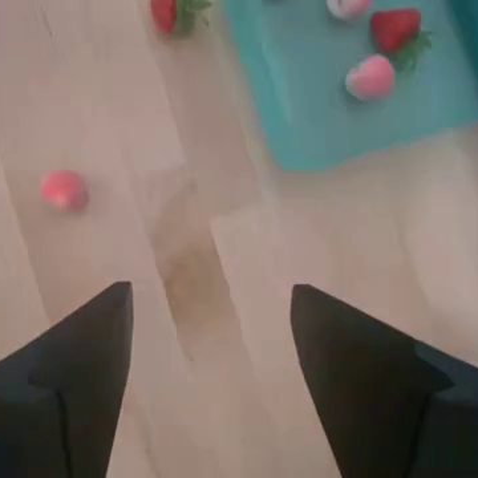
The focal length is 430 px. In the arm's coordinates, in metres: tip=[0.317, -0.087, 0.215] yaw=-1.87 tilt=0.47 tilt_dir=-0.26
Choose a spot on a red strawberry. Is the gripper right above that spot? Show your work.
Red strawberry: pixel (396, 24)
Spot straight below the gripper: (196, 295)
Gap right in the picture ≈ 0.149 m
Gap up in the picture ≈ 0.199 m
Picture right, in the arm's axes = (cos(yaw), sin(yaw)) = (cos(-1.87), sin(-1.87)) = (-0.295, -0.956)
Picture up, in the arm's axes = (-sin(yaw), cos(yaw)) = (0.956, -0.295)
Move = gap right · picture right + gap up · picture up = 0.149 · (-0.295, -0.956) + 0.199 · (0.956, -0.295) = (0.146, -0.201) m
Target = tip + move = (0.317, -0.087) + (0.146, -0.201) = (0.463, -0.288) m
Distance to move = √(0.146² + (-0.201)²) = 0.248 m
Lined up (within 0.02 m)? 0.248 ≥ 0.02, so no
